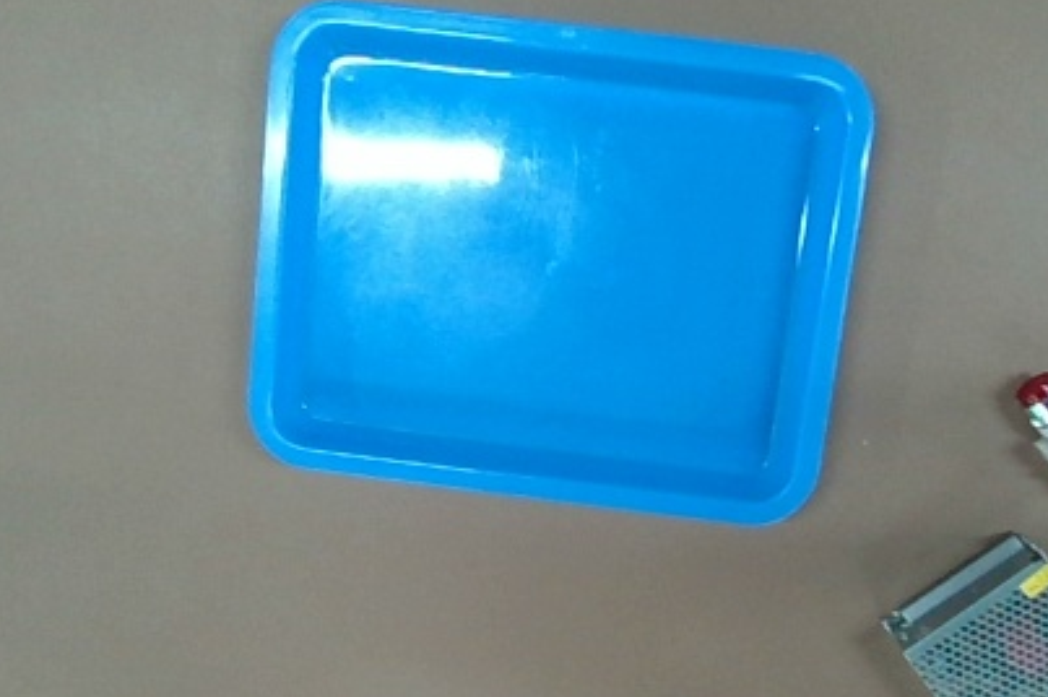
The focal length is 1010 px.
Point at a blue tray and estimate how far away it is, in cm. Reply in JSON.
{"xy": [557, 250], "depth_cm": 59.0}
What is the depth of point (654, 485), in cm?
59.0
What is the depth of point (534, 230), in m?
0.588
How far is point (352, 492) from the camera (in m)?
0.617
